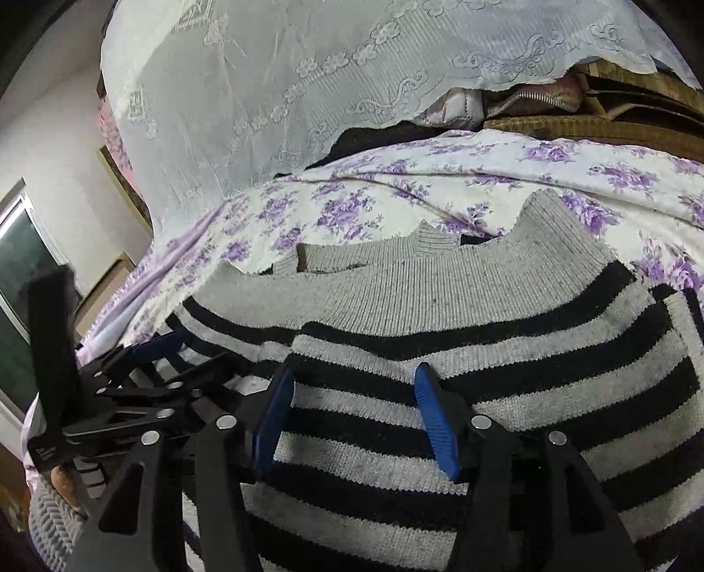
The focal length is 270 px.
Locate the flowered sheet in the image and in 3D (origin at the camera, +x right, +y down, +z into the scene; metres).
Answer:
[486,175], at (0.112, -0.094, 0.196)

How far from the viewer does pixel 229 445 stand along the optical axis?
63 millimetres

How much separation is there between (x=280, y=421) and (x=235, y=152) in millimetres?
699

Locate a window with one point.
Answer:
(15, 264)

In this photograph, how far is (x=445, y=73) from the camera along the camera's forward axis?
299 millimetres

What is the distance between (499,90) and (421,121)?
0.484ft

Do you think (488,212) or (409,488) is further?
(488,212)

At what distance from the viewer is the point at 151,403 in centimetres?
10.5

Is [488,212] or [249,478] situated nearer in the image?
[249,478]

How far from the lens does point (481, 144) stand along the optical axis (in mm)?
239

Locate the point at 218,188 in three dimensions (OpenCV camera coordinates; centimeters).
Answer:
(-39.3, -29.0, 70.2)

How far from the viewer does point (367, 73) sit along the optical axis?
368 millimetres

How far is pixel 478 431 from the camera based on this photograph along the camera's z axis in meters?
0.067

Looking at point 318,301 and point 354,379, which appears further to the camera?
point 318,301

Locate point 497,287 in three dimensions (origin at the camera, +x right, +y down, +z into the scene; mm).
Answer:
(75, 0, 127)

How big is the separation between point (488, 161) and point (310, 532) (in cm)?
27.2

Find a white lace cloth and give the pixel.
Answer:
(287,87)

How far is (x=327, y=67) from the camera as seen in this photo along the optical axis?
0.378 m

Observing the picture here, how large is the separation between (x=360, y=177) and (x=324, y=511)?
0.334 metres

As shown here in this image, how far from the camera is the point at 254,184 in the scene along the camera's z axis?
0.662m
